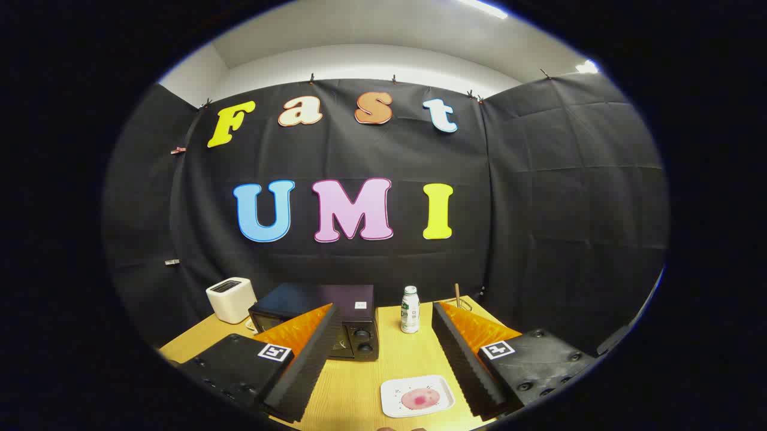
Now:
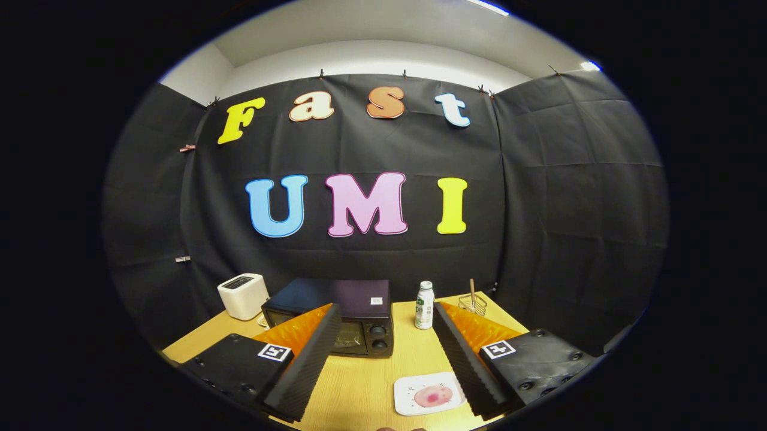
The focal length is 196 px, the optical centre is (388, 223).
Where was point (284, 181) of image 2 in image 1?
[271, 186]
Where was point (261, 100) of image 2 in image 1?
[251, 104]
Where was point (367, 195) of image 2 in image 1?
[353, 201]
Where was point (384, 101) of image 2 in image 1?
[373, 107]
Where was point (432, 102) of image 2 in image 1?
[420, 108]
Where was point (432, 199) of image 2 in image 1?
[417, 204]
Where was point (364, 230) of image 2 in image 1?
[350, 235]
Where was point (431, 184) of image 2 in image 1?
[417, 190]
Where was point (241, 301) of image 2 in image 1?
[229, 304]
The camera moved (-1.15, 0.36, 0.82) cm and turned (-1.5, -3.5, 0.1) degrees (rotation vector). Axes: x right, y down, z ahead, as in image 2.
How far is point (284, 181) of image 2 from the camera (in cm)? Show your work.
Same point in image 1: (271, 186)
Lens distortion: too large to triangulate
Estimated depth ≈ 79.1 cm
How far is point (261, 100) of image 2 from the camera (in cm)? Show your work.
Same point in image 1: (251, 104)
Lens distortion: too large to triangulate
Estimated depth ≈ 71.9 cm
